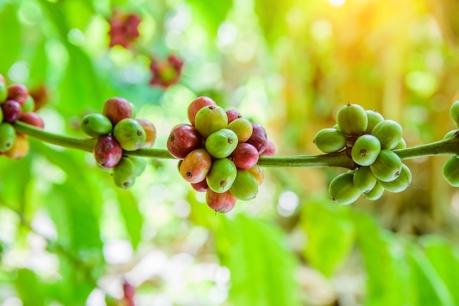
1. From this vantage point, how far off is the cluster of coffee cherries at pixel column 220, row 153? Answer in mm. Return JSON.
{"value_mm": 285}
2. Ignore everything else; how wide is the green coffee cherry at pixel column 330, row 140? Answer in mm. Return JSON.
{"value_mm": 14}
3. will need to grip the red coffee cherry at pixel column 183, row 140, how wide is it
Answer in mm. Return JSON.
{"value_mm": 12}
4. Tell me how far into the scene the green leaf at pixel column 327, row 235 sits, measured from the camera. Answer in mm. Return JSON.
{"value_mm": 635}
